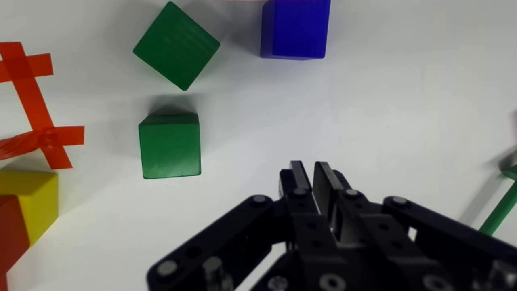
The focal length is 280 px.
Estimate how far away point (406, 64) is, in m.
0.322
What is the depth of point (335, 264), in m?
0.076
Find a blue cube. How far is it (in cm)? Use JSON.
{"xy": [295, 18], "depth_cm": 23.3}
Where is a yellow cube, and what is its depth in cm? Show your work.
Location: (33, 185)
Edge pixels: (29, 171), (29, 240)
Apparent size = 240 − 171 = 69 px
Physical size ≈ 6.4 cm
Depth = focal length × physical size / apparent size = 280 × 6.4 / 69 = 26.0 cm
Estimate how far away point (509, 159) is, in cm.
39.5
